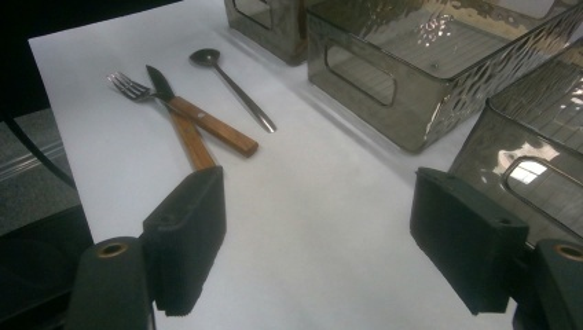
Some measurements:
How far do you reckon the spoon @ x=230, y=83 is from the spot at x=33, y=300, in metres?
approx. 0.251 metres

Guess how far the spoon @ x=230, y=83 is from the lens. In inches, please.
approx. 13.1 inches

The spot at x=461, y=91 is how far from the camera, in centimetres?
approx. 22.3 centimetres

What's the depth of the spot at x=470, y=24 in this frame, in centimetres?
approx. 40.4 centimetres

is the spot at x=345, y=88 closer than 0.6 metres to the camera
yes

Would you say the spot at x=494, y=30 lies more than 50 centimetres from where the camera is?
no

